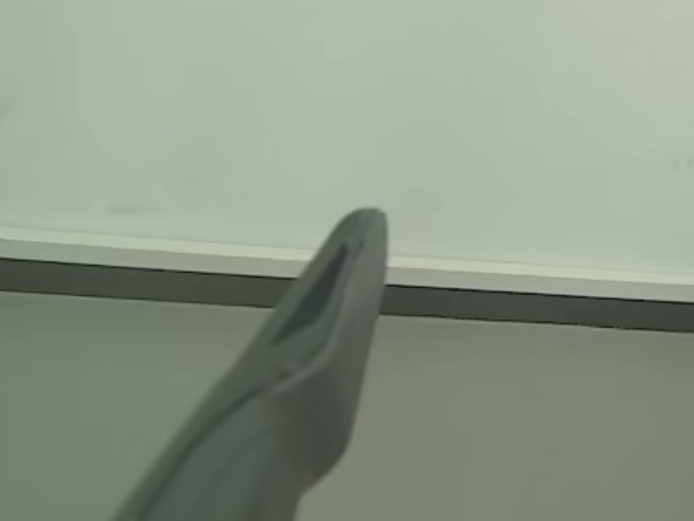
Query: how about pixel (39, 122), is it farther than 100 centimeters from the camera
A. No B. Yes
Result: A.
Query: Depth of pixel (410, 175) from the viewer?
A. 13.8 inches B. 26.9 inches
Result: B.
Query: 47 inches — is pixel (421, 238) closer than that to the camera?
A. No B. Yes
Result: B.
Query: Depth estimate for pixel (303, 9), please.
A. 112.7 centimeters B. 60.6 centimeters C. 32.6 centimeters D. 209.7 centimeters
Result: B.
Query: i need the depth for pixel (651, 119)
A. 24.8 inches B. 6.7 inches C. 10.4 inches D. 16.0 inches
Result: A.
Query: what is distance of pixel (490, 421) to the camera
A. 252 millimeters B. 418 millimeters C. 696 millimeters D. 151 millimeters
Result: C.
